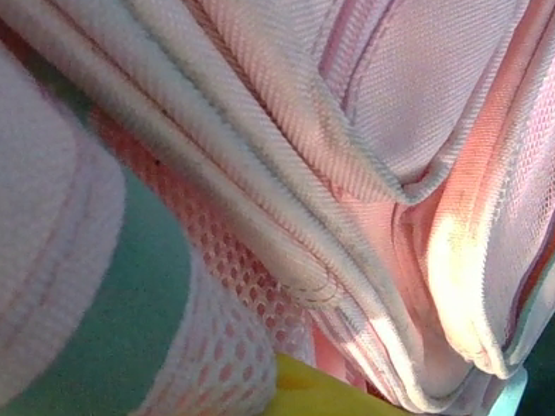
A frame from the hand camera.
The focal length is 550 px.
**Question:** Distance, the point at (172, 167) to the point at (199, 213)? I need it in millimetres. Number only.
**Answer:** 11

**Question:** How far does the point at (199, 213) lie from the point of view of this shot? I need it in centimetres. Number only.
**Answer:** 9.0

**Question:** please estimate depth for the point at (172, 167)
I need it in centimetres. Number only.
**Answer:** 8.2

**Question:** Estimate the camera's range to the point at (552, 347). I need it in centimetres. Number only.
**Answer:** 69.2

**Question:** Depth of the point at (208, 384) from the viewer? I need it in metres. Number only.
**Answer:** 0.060

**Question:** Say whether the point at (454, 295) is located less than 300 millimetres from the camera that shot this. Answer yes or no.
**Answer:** Yes

